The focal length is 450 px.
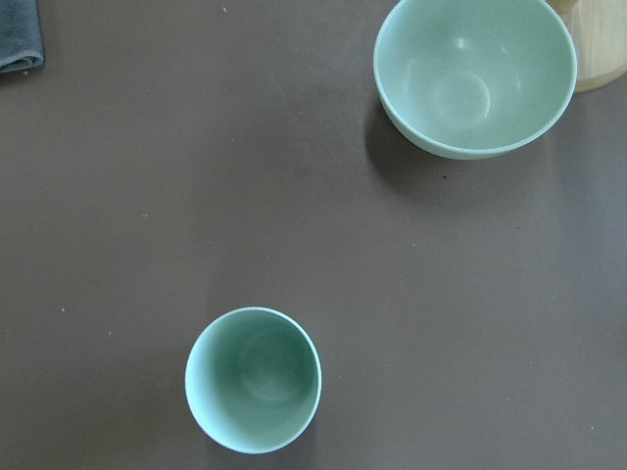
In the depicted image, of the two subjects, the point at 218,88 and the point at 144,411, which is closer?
the point at 144,411

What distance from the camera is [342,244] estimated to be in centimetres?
34.4

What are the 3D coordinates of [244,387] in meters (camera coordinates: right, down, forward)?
(-0.050, 0.110, 0.325)

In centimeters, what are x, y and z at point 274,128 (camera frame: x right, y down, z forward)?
(-3.2, -8.5, 36.5)

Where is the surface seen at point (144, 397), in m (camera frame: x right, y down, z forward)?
(-0.124, 0.119, 0.331)

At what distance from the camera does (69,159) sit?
1.218 ft

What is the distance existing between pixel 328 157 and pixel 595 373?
24.7cm

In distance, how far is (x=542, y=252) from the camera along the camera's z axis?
333mm

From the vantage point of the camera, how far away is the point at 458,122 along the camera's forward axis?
34.8 cm

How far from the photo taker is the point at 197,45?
385 mm

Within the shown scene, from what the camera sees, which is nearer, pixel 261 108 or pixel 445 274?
pixel 445 274

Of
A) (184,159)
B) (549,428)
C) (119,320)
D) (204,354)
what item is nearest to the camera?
(204,354)

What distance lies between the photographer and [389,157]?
1.164 ft

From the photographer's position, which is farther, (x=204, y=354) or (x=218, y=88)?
(x=218, y=88)

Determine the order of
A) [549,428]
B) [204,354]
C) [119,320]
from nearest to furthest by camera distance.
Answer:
1. [204,354]
2. [549,428]
3. [119,320]

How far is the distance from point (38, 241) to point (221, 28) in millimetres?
230

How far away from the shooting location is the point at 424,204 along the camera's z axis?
346mm

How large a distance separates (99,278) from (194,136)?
13.4 centimetres

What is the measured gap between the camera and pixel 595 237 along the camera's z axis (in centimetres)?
33.3

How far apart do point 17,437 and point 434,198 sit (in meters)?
0.357

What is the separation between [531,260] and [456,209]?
0.216ft

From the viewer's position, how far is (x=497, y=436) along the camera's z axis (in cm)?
31.1

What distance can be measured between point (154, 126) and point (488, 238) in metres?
0.279
